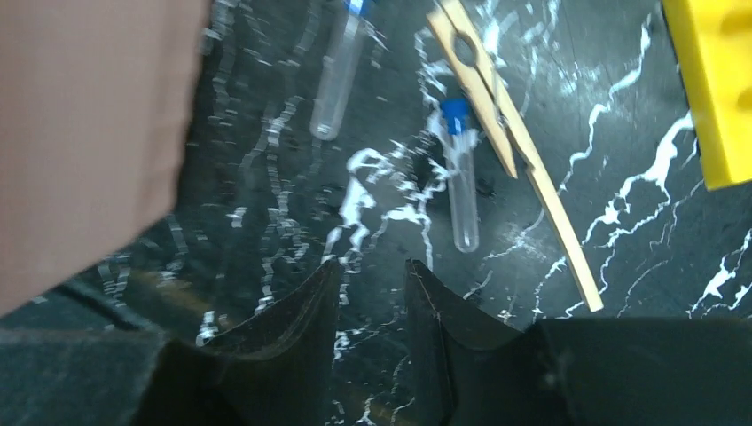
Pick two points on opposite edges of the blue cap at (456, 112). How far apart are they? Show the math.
Real size ≈ 1.7 cm
Edge pixels: (452, 99), (462, 131)
Apparent size = √((462 − 452)² + (131 − 99)²) = 34 px
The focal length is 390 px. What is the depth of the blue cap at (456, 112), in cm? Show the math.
Distance = focal length × real size / apparent size = 390 × 1.7 / 34 = 19.5 cm
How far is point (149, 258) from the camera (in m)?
0.290
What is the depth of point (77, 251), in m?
0.183
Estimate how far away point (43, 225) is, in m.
0.156
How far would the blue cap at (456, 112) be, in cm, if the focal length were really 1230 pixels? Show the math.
Distance = focal length × real size / apparent size = 1230 × 1.7 / 34 = 61.5 cm
